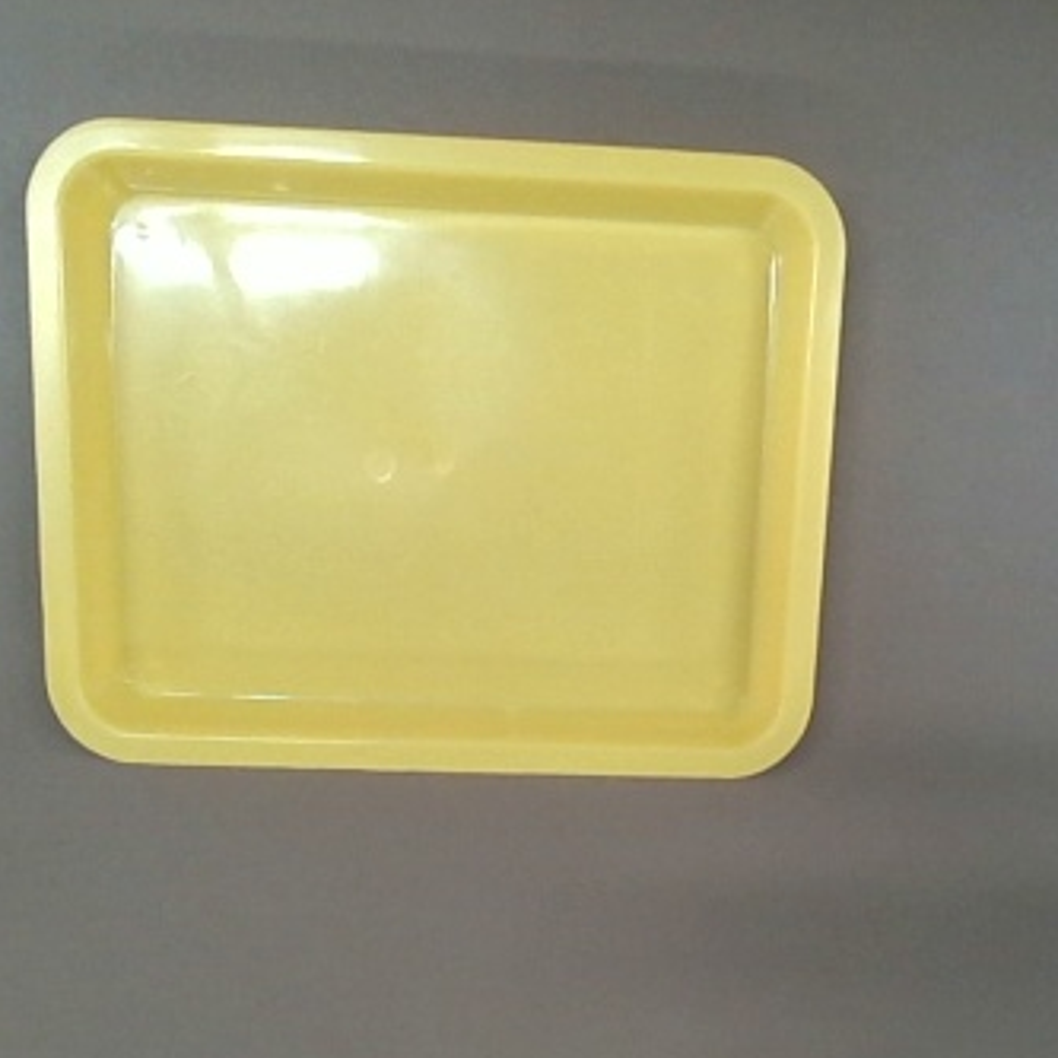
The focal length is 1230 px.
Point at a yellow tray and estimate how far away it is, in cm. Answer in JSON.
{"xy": [433, 436], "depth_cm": 54.2}
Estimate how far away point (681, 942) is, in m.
0.592
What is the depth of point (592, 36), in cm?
51.6
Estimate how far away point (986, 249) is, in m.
0.541
